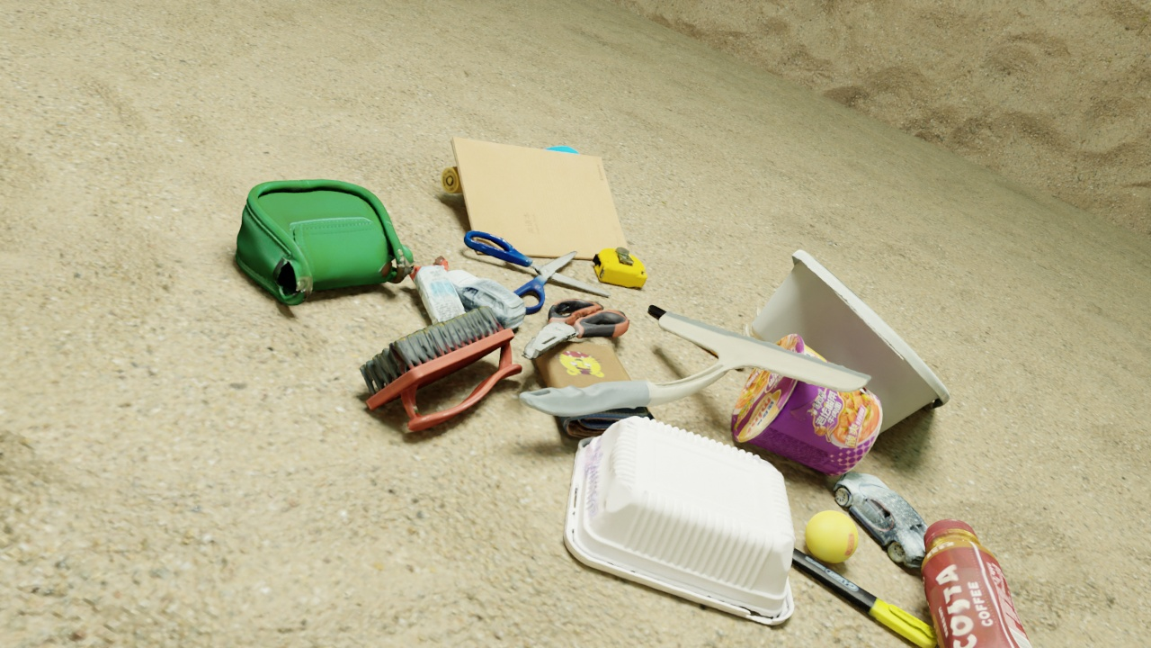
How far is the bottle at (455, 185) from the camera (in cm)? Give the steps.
Edges: (441, 182), (578, 153)
Physical span across the view ≈ 17.4 cm
Apparent span = √((578 - 441)² + (182 - 153)²) = 140 px
Focal length ≈ 830 px
Distance = focal length × physical span / apparent span = 830 × 17.4 / 140 = 103.2 cm
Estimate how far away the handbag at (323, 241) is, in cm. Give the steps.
Edges: (235, 252), (412, 252)
Physical span across the view ≈ 15.6 cm
Apparent span = 412 - 235 = 177 px
Distance = focal length × physical span / apparent span = 830 × 15.6 / 177 = 73.2 cm
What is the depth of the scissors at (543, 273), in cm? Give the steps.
Edges: (464, 237), (609, 296)
Physical span across the view ≈ 16.6 cm
Apparent span = √((609 - 464)² + (296 - 237)²) = 157 px
Distance = focal length × physical span / apparent span = 830 × 16.6 / 157 = 87.8 cm
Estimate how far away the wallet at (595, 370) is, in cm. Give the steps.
Edges: (560, 343), (600, 434)
Physical span across the view ≈ 8.7 cm
Apparent span = √((600 - 560)² + (434 - 343)²) = 99 px
Distance = focal length × physical span / apparent span = 830 × 8.7 / 99 = 72.9 cm
